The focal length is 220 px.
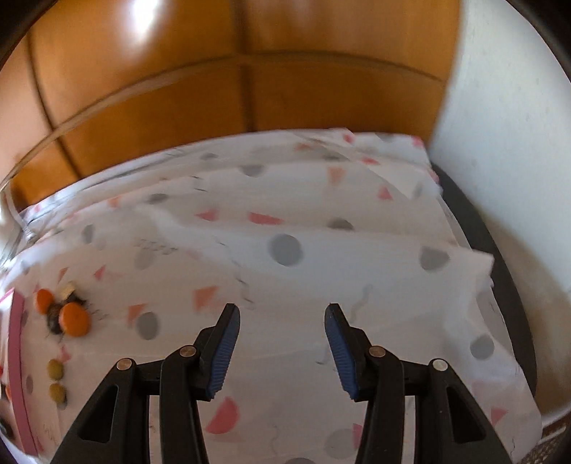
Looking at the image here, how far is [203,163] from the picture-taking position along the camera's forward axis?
322 mm

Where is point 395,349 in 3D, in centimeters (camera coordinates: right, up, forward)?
(10.1, -10.4, 16.3)

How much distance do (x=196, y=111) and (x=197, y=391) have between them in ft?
1.208

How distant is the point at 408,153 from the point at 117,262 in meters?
0.427

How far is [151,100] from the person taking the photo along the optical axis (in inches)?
10.35

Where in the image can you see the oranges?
(74,319)

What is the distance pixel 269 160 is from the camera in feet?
1.078

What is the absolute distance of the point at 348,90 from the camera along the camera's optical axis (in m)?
0.309

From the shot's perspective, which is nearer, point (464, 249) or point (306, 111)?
point (464, 249)

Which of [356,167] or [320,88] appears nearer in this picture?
[356,167]

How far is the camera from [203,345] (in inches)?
3.10

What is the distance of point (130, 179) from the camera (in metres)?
0.304

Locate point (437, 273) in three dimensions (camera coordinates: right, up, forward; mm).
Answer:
(137, -34, 165)

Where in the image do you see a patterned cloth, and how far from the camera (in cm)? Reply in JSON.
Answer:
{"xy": [286, 250], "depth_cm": 20.1}

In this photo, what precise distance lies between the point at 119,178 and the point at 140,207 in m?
0.126

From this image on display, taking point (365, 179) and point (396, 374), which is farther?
point (365, 179)

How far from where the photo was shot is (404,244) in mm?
174

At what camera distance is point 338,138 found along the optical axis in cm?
32.2

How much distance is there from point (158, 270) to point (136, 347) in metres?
0.091
